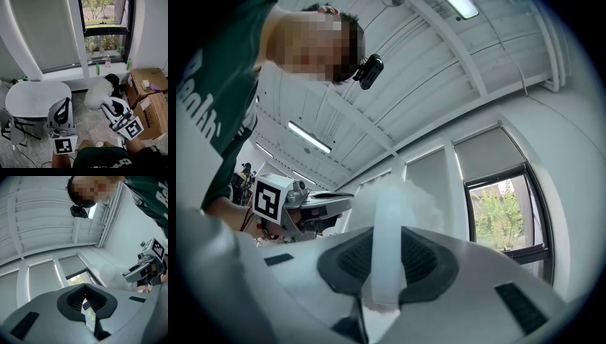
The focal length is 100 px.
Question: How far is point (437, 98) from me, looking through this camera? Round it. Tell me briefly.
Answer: It's 1.1 meters away.

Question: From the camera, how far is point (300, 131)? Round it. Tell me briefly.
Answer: Roughly 1.5 meters.

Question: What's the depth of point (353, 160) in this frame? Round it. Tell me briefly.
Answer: I'd say 2.6 meters.

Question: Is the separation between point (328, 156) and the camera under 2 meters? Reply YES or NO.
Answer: NO

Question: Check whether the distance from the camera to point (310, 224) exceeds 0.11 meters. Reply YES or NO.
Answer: YES

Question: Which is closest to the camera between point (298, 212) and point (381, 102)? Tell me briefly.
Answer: point (298, 212)

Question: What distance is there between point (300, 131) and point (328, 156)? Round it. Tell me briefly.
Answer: It's about 1.1 meters.

